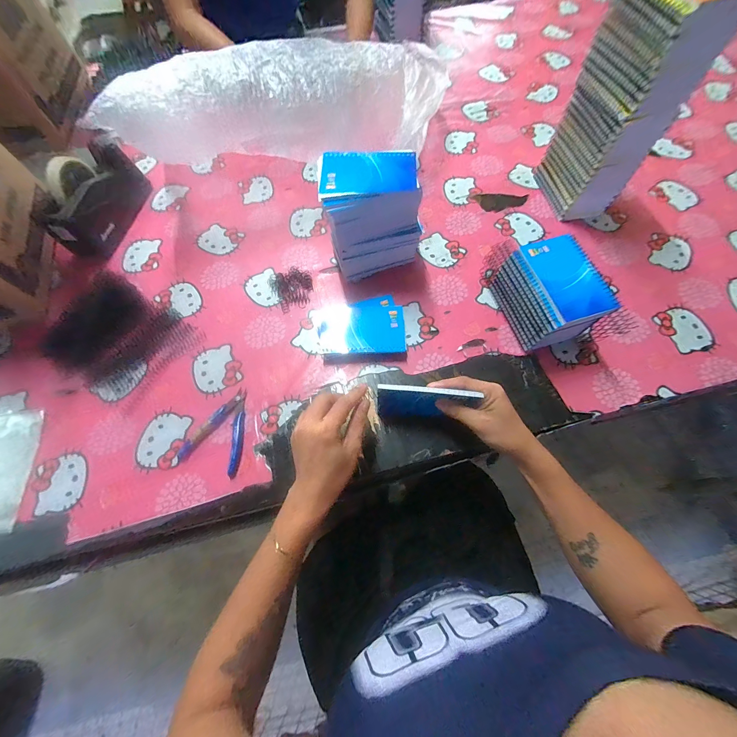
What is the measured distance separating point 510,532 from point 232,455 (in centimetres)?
51.2

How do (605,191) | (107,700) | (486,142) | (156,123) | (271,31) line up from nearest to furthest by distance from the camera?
(156,123), (605,191), (486,142), (271,31), (107,700)

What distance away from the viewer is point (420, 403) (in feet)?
1.499

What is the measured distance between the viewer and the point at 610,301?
1.388 feet

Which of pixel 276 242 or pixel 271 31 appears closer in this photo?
pixel 276 242

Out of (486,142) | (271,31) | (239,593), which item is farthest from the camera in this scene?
(271,31)

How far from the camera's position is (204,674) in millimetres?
295

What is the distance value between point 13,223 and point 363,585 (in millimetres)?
854

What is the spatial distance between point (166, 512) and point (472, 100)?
43.00 inches

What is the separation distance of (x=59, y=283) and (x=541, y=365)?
0.878 metres

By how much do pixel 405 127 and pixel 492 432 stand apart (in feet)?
1.805

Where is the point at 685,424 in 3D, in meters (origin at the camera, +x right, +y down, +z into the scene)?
(1.295, 0.228, 1.292)

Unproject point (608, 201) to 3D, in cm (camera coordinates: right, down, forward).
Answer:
(44.5, -31.0, 58.7)

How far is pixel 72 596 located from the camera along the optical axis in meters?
1.122

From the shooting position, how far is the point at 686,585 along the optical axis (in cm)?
115.1

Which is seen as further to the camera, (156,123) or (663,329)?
(663,329)

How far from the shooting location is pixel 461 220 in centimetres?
62.1

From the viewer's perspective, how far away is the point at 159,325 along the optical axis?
0.545 meters

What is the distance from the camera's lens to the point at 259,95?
1.542 ft

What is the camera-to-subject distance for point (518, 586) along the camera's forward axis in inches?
20.41

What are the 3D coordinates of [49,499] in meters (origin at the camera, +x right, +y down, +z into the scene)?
(-0.445, 0.183, 0.442)

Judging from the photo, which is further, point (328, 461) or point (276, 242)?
point (276, 242)

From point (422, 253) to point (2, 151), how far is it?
788mm
